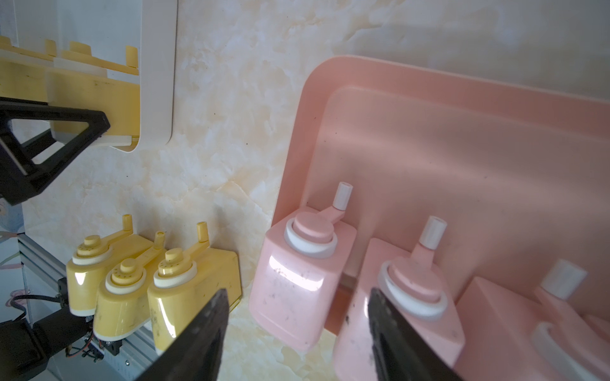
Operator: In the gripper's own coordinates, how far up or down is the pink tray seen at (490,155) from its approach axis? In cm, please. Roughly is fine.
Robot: It's 4 centimetres up.
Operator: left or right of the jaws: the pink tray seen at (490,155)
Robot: Right, judging by the image.
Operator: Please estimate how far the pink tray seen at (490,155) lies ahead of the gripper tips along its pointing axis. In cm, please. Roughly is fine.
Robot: 8 centimetres.
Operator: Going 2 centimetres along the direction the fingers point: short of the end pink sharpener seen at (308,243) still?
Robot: yes
